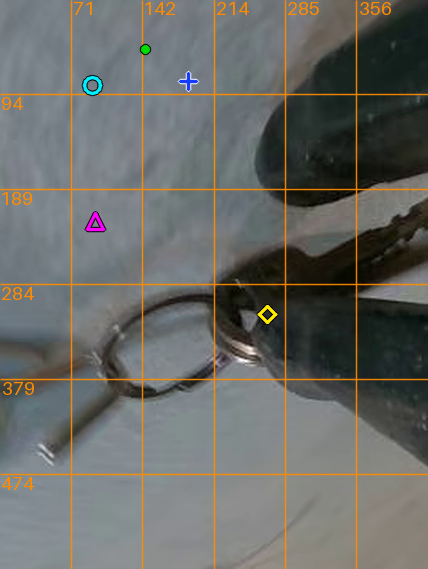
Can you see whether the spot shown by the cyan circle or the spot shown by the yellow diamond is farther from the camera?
The spot shown by the yellow diamond.
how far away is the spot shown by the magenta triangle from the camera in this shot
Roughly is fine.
About 0.10m.
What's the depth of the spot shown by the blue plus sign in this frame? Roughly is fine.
About 0.09m.
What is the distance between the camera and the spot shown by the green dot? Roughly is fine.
About 0.08m.
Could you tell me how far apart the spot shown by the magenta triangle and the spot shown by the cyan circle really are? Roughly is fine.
About 0.02m.
